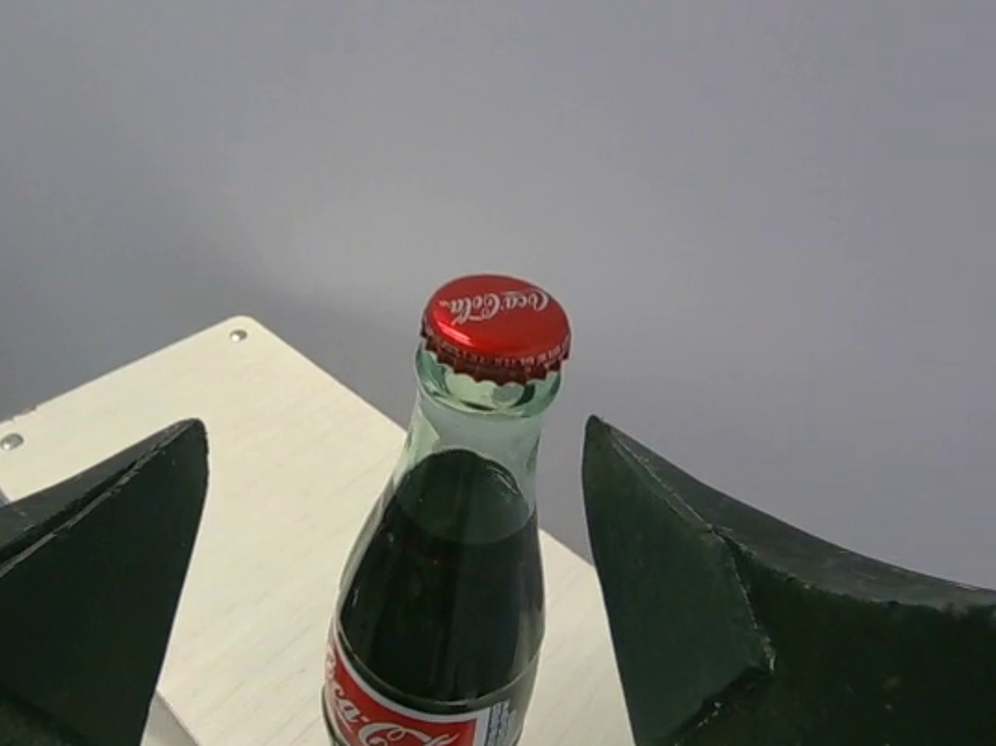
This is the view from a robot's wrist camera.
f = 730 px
Looking at this photo, which direction (right or left) should the gripper shift to line up with the Coca-Cola bottle?
Answer:
Right
Quick one: left or right to back the gripper off from the red cap at column 496, row 327?
Answer:
Left
From the Coca-Cola bottle, which vertical direction in the image leads to the red cap at column 496, row 327? Say up or down.
Answer:
Up
